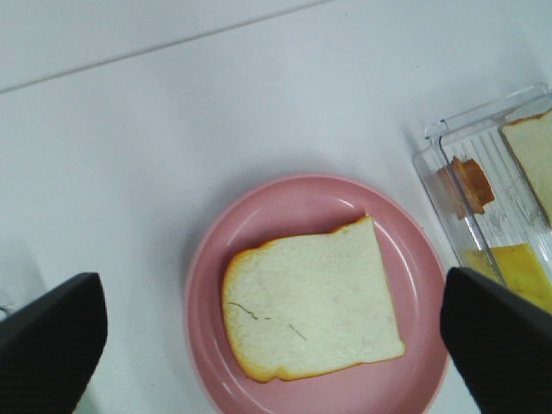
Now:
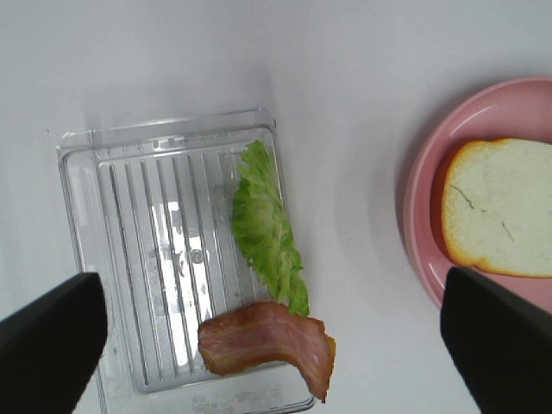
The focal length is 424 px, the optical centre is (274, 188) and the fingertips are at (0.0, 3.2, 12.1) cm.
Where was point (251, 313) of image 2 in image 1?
out of view
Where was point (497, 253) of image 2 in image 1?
[292, 357]
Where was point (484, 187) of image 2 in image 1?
[262, 294]
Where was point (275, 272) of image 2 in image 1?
out of view
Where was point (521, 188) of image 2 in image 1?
[298, 284]
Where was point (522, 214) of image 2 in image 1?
[307, 309]
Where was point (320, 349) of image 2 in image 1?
out of view
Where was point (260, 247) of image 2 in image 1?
out of view
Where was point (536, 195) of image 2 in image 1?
[315, 287]
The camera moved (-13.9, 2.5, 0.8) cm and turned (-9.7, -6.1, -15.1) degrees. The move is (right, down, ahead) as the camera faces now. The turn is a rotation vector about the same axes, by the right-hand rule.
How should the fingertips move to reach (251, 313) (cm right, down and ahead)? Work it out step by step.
In image 1: out of view, so can't triangulate
Depth ≈ 31.2 cm
Right of the camera = (x - centre x) · depth / focal length = (251 - 274) · 31.2 / 424 = -1.7 cm
Down from the camera = (y - centre y) · depth / focal length = (313 - 188) · 31.2 / 424 = 9.2 cm
Offset = (right, down, depth) - fingertips = (-1.7, 9.2, 31.2) - (0.0, 3.2, 12.1) = (-1.7, 6.0, 19.1) cm
Would closing now pinch that exact spot? no
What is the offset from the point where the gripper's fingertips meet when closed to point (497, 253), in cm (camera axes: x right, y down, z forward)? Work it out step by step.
In image 1: (292, 357)
Lens distortion: small
Corrected for the turn = (292, 357) rotated by (9.7, 6.1, 15.1) degrees = (301, 284)
Parallax in x = 301 - 497 = -196 px
Pixels from centre = 301 - 274 = 27 px
Depth = (focal length · move right - pixels from centre · move ahead) / parallax = (424 · (-13.9) - 27 · 0.8) / (-196) = (-5893.6 - 21.6) / (-196) = -5915.2 / (-196) = 30.2 cm
Right of the camera ≈ 15.7 cm
Down from the camera ≈ 4.6 cm
Offset = (right, down, depth) - fingertips = (15.7, 4.6, 30.2) - (0.0, 3.2, 12.1) = (15.7, 1.4, 18.1) cm
Would closing now pinch that exact spot? no
